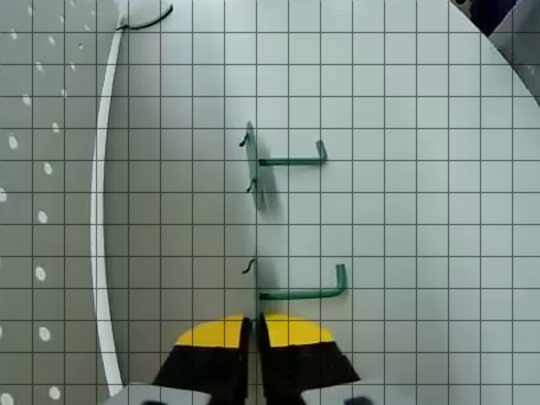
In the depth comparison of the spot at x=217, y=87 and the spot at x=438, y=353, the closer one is the spot at x=438, y=353.
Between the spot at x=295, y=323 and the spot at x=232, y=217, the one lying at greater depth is the spot at x=232, y=217.
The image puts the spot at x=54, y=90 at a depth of 116 mm.
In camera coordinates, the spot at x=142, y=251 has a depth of 141 mm.
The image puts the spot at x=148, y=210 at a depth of 149 mm.
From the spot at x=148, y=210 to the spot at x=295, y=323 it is 101 mm.
